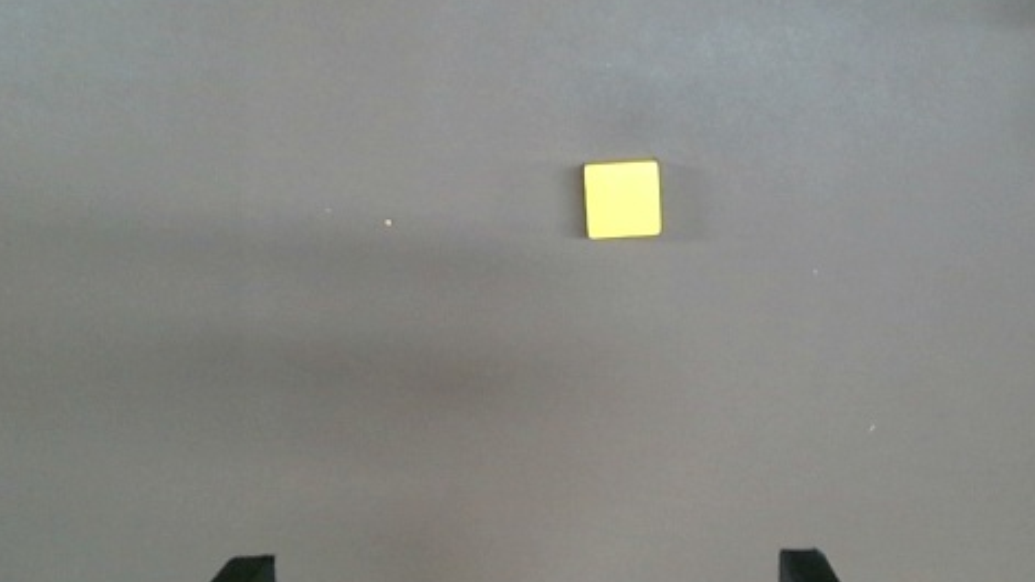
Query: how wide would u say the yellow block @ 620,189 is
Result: It measures about 5.0 cm.
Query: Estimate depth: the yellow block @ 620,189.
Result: It's 57.0 cm away.
